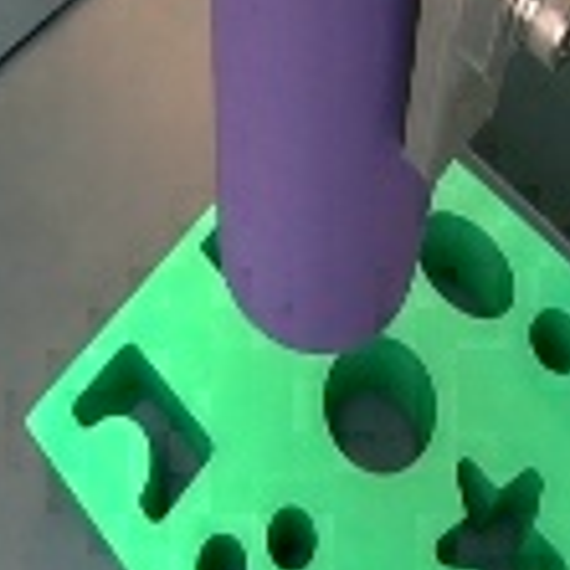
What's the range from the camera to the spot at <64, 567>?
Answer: 40.5 centimeters.
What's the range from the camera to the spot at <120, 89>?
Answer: 51.6 centimeters.
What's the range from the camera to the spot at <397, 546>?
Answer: 35.9 centimeters.
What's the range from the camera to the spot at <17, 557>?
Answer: 40.7 centimeters.
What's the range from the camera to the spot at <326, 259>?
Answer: 15.7 centimeters.
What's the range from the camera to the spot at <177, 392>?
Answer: 38.6 centimeters.
